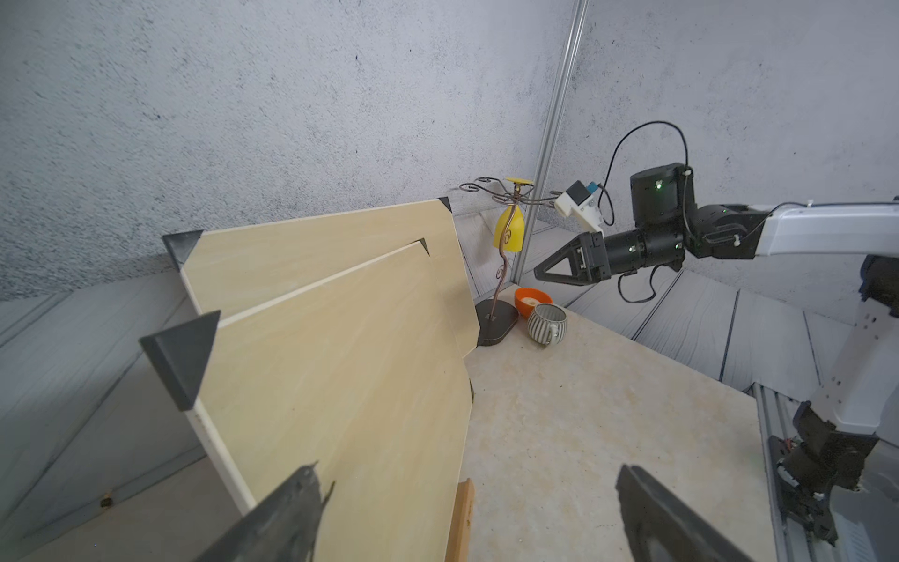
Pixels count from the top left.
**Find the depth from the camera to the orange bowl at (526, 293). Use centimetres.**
85.4 cm

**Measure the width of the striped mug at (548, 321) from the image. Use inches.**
3.3 in

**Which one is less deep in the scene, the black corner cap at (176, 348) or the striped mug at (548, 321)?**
the black corner cap

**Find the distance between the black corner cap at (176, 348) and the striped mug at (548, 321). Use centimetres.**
66.8 cm

